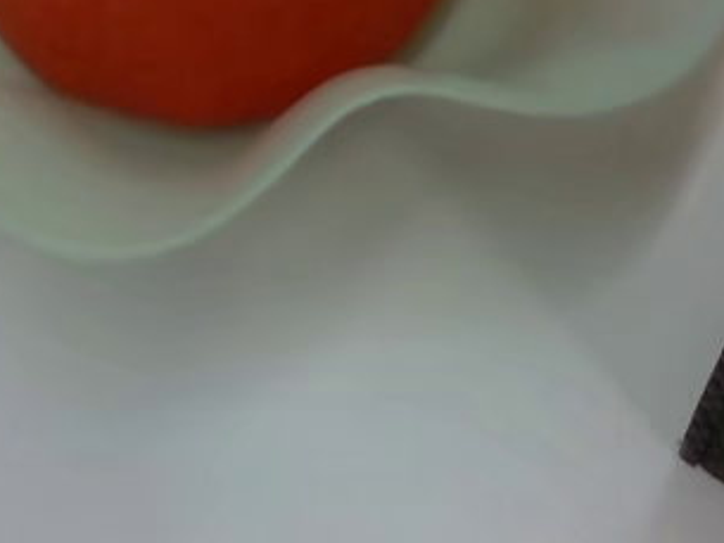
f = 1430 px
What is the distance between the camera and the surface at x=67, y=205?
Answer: 18.7 cm.
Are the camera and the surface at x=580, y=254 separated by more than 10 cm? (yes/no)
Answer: Yes.
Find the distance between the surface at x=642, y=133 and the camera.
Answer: 23.8 cm.
